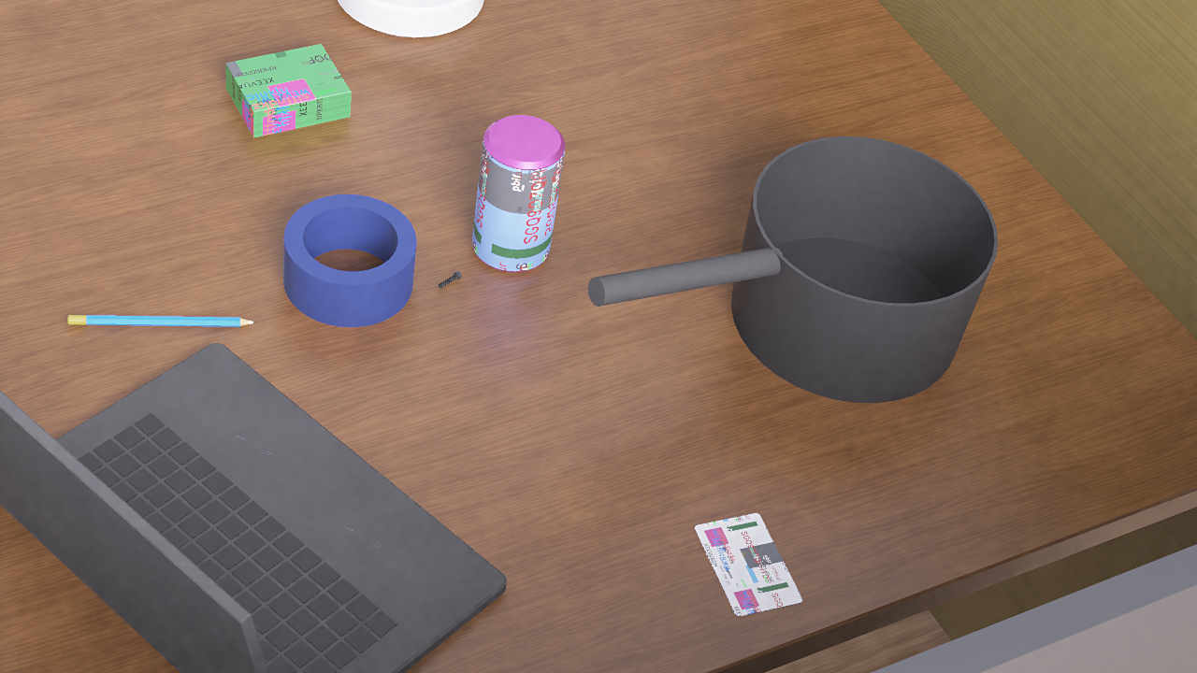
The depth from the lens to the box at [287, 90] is 1.7 meters.
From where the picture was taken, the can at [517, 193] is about 1.6 meters away.
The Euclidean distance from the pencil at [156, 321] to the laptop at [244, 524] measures 0.2 meters.
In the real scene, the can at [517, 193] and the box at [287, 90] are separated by 0.3 meters, point to point.
